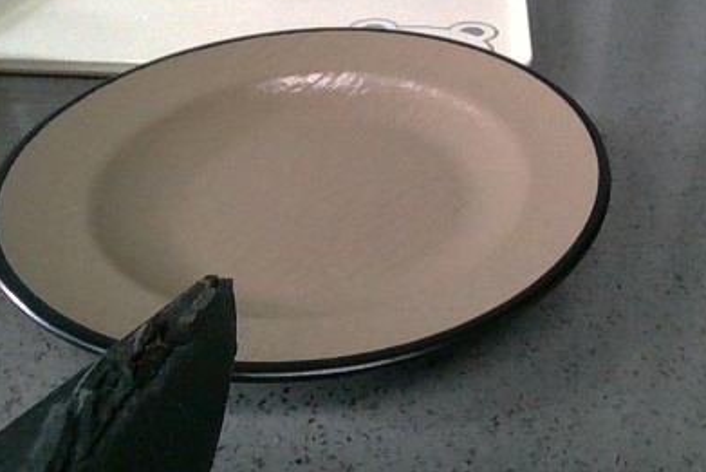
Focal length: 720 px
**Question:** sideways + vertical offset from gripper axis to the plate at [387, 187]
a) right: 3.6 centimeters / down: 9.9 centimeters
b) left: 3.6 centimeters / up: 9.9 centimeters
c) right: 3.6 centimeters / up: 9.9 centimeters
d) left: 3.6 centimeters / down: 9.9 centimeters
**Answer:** d)

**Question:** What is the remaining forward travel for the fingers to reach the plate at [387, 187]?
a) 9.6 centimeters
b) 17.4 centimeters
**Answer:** b)

